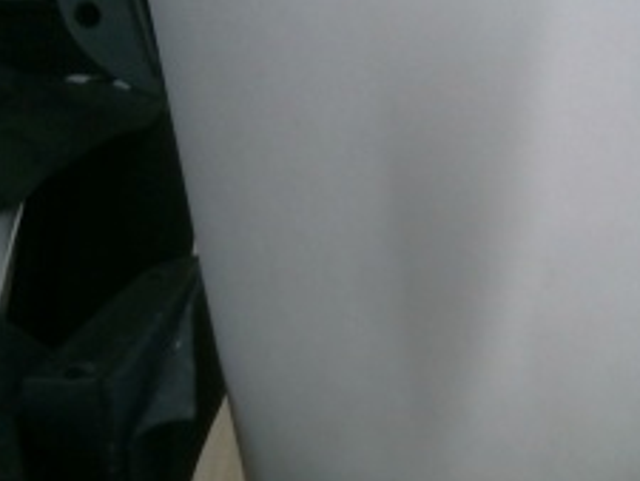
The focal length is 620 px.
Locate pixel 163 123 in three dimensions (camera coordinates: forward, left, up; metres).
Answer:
(0.314, 0.075, 0.057)

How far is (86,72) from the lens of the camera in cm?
38.5

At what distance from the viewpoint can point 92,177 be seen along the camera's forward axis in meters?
0.297

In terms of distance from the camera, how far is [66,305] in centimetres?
27.8

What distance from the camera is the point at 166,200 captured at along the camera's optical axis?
0.297 meters

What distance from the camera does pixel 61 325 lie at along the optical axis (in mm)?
275

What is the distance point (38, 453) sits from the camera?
0.066 m

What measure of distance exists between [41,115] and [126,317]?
0.258 meters

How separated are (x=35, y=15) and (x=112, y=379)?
0.402m

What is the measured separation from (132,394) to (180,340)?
0.46 inches

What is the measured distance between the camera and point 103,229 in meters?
0.291

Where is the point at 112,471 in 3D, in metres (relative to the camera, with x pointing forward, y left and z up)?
(0.066, 0.021, -0.024)

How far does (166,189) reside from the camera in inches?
11.77

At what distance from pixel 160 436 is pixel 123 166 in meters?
0.247

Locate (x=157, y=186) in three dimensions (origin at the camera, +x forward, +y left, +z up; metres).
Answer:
(0.299, 0.074, 0.025)

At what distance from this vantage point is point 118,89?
0.332 metres
